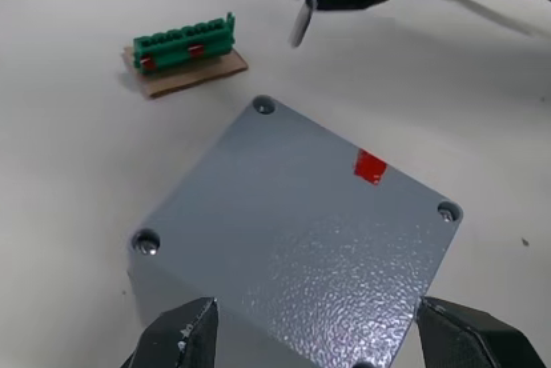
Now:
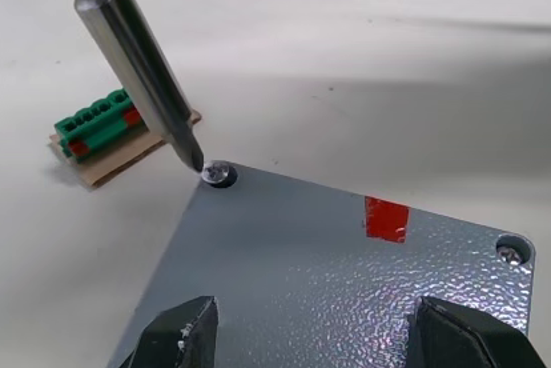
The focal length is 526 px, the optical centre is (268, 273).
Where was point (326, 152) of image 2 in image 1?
[342, 123]
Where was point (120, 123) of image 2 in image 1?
[185, 53]
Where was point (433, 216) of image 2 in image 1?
[401, 174]
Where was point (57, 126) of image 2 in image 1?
[136, 40]
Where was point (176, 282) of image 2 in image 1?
[219, 163]
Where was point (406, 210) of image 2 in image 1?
[384, 165]
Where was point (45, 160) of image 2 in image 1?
[116, 66]
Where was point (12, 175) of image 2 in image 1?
[87, 70]
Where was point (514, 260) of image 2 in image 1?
[447, 219]
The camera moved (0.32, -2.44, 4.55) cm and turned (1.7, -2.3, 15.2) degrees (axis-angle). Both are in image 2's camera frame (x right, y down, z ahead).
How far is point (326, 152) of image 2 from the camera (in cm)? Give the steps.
Match in image 1: (342, 123)
Lens distortion: small
With the camera's turn undone = (342, 123) rotated by (-1.7, 2.3, -15.2) degrees = (323, 122)
Shift in y = 122 - 152 = -30 px
Pixels from centre = 122 - 273 = -151 px
Depth = (focal length * move down - pixels from centre * move ahead) / shift = (526 * (-2.44) - (-151) * 4.55) / (-30) = (-1283.44 - (-687.05)) / (-30) = -596.39 / (-30) = 19.9 cm
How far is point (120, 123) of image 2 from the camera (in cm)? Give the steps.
Match in image 1: (185, 53)
Lens distortion: small
With the camera's turn undone = (185, 53) rotated by (-1.7, 2.3, -15.2) degrees = (155, 99)
Shift in x = 155 - 120 = 35 px
Pixels from centre = 155 - 268 = -113 px
Depth = (focal length * move right - pixels from centre * move ahead) / shift = (526 * 0.32 - (-113) * 4.55) / 35 = (168.32 - (-514.15)) / 35 = 682.47 / 35 = 19.5 cm
